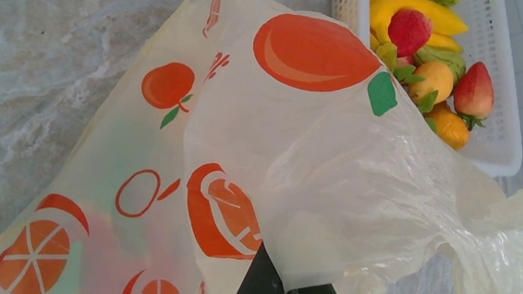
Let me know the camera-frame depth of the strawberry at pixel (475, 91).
0.45 m
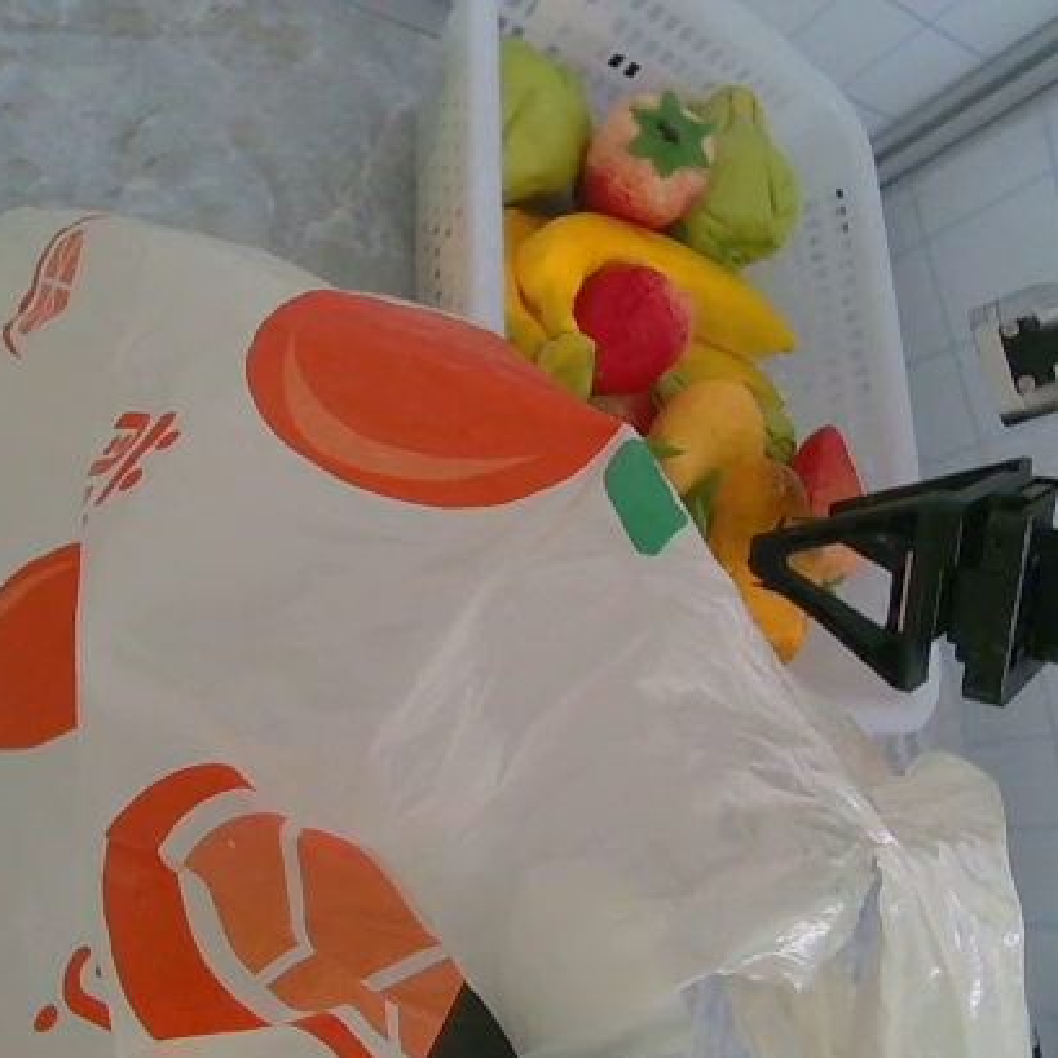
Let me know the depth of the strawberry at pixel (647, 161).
0.41 m
